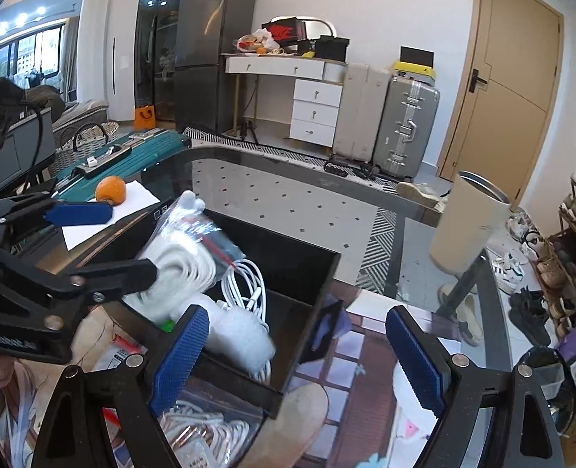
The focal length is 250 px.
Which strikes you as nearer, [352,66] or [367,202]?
[367,202]

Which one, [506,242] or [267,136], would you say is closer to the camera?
[506,242]

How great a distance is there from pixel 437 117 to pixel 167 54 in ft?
8.521

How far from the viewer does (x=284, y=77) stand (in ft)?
6.450

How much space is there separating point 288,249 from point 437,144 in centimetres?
217.6

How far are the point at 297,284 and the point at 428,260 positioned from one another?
0.214 m

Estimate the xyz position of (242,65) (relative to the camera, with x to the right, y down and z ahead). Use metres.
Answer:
(-0.368, -1.320, 1.636)

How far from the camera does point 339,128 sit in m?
1.665

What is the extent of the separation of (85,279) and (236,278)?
0.478 ft

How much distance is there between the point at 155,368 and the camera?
63mm

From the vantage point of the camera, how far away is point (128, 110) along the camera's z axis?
7.794 feet

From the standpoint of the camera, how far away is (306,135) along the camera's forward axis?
180.6cm

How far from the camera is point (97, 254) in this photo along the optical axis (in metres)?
0.162

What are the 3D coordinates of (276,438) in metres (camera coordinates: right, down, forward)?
(-0.010, 0.145, 0.137)

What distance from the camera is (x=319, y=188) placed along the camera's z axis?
45.9 centimetres

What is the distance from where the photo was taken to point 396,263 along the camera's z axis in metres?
0.308

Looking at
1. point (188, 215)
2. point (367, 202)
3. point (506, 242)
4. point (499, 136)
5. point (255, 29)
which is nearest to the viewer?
point (188, 215)

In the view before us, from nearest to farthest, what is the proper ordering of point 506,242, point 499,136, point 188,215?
point 188,215, point 506,242, point 499,136

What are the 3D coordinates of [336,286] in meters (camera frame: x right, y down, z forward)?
(0.051, 0.056, 0.265)

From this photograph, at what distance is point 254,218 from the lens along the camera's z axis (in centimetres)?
35.7

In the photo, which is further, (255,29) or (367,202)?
(255,29)

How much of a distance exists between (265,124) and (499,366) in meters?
2.488

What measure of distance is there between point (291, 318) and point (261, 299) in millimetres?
35
